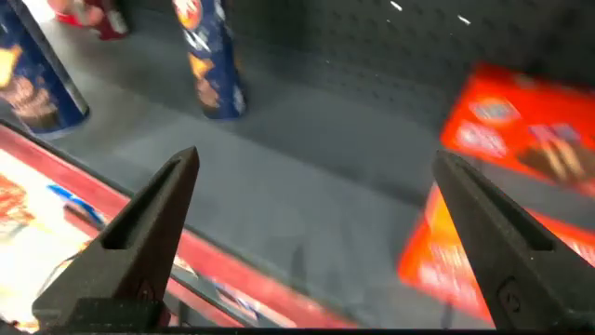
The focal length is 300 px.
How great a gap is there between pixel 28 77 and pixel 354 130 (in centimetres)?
37.6

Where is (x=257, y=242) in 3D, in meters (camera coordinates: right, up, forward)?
(-0.040, -0.080, 0.322)

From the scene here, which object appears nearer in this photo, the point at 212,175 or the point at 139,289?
the point at 139,289

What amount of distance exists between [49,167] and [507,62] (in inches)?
23.80

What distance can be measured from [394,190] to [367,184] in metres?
0.032

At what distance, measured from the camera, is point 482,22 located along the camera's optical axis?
36.3cm

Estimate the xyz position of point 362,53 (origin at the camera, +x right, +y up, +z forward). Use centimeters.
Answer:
(10.3, 17.6, 46.9)

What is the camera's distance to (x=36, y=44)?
1.003ft

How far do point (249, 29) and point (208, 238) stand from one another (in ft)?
1.256

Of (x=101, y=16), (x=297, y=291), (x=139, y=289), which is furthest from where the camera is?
(x=101, y=16)

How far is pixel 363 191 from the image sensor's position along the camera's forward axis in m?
0.363

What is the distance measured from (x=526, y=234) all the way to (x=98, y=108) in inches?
20.71

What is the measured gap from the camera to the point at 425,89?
0.455m

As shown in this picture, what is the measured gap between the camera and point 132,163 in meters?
0.387

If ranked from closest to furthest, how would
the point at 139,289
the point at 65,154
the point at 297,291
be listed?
the point at 139,289
the point at 297,291
the point at 65,154

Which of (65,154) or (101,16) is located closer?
(65,154)

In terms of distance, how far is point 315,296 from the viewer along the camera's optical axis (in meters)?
0.289

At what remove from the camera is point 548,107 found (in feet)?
1.017

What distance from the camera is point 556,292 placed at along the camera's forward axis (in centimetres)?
6.5

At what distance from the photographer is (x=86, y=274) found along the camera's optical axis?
6.8 centimetres

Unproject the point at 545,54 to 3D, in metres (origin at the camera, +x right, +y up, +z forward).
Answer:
(0.300, 0.135, 0.361)

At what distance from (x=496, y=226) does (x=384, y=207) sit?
270mm

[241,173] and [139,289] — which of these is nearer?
[139,289]
